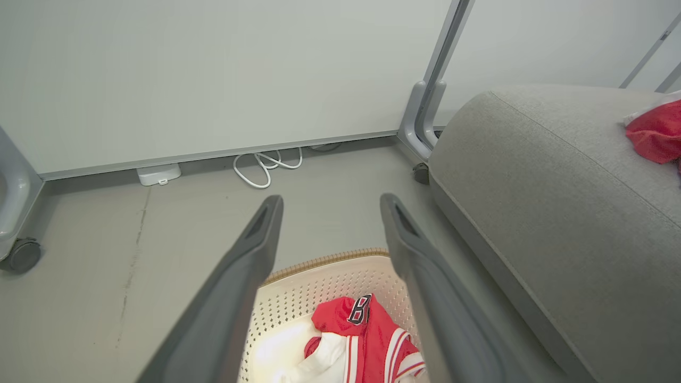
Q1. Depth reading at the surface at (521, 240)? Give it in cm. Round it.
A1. Estimated at 43 centimeters.

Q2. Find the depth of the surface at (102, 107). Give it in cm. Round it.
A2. Around 49 centimeters.

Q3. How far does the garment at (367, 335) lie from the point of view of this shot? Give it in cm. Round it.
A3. It's 39 centimeters away.

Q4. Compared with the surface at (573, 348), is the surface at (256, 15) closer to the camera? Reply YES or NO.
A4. NO

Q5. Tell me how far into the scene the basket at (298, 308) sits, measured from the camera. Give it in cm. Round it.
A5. Roughly 43 centimeters from the viewpoint.

